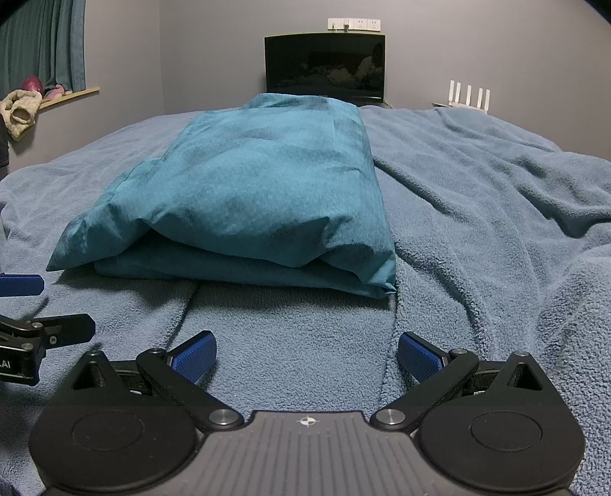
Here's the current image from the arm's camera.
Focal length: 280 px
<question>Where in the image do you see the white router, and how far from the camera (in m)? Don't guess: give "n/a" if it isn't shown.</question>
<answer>468,95, 1.36 m</answer>
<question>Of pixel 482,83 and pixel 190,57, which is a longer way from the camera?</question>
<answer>pixel 190,57</answer>
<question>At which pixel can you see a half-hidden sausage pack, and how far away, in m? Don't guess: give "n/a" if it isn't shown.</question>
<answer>n/a</answer>
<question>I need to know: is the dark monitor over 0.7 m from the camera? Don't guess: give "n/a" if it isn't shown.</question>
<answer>yes</answer>
